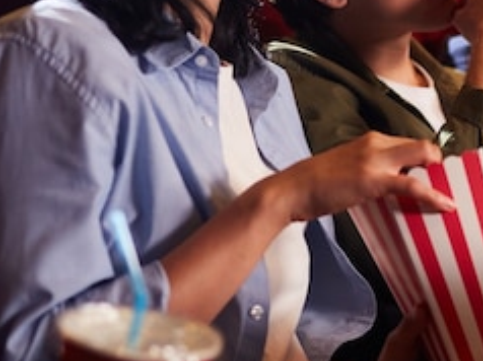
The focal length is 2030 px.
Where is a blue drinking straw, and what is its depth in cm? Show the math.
Position in the image: (132, 270)
Endpoints: (118, 209), (136, 343)
Size in the image = √((136 − 118)² + (343 − 209)²) = 135 px
Real size ≈ 9.3 cm
Distance from the camera = focal length × real size / size in the image = 2030 × 9.3 / 135 = 139.8 cm
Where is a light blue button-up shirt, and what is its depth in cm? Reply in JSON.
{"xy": [82, 165], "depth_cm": 151.3}
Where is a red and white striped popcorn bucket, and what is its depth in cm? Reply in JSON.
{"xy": [449, 264], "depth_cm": 166.3}
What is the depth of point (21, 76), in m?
1.53
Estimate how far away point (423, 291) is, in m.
1.70
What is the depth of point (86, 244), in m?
1.49
